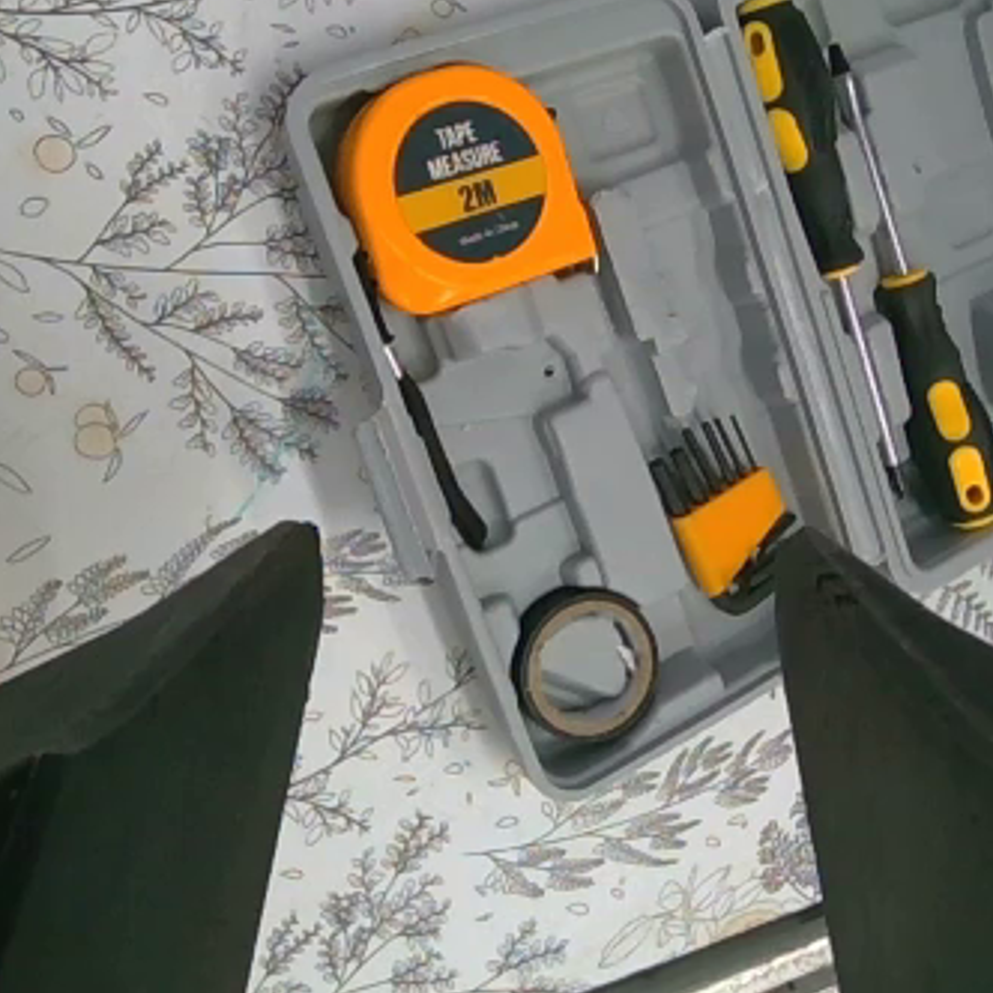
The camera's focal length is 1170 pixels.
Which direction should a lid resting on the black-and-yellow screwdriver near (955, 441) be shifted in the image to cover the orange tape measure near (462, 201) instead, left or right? left
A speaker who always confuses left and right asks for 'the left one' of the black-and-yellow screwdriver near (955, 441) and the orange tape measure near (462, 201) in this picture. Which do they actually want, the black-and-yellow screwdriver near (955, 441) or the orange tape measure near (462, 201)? the black-and-yellow screwdriver
